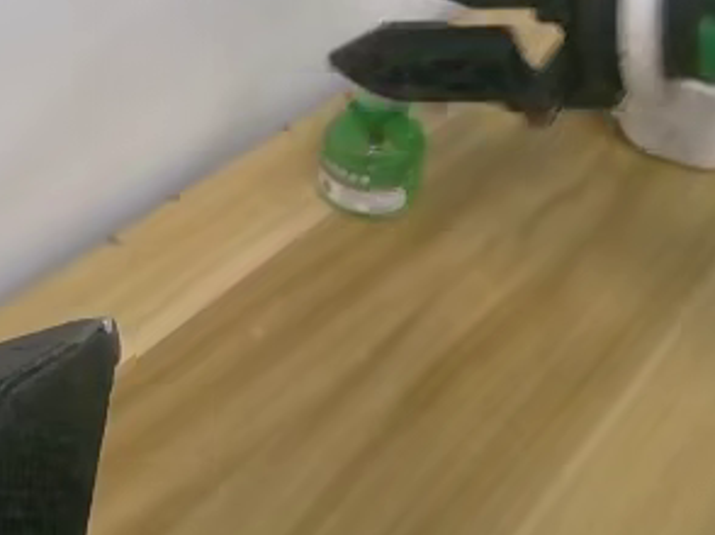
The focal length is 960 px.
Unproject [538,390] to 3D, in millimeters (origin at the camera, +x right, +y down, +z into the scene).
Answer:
(64, 43, 340)

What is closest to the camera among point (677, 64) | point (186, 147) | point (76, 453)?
point (76, 453)

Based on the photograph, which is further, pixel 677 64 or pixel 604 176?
pixel 604 176

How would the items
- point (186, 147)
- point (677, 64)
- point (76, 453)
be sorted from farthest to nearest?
1. point (186, 147)
2. point (677, 64)
3. point (76, 453)

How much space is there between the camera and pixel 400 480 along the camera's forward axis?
0.312 meters

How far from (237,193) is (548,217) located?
0.135 m

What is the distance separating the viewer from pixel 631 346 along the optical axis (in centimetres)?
35.6

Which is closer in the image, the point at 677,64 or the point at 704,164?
the point at 677,64

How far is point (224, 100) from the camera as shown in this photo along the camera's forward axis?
42.7 centimetres

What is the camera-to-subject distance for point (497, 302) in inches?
14.60

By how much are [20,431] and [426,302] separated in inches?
11.77

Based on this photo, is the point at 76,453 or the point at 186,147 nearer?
the point at 76,453

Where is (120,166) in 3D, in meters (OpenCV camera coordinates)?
(-0.096, -0.041, 0.391)

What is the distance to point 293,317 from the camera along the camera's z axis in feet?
1.196

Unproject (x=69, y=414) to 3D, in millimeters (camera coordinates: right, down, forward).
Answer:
(-26, 13, 87)

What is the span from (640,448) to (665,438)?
1.0 cm

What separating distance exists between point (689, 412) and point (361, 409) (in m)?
0.115

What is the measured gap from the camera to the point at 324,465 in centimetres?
31.6

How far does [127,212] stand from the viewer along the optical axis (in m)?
0.407

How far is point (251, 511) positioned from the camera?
0.995 ft

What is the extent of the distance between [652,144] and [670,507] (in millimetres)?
189

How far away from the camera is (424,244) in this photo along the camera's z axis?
0.395 meters

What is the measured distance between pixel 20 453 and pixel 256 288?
299 millimetres
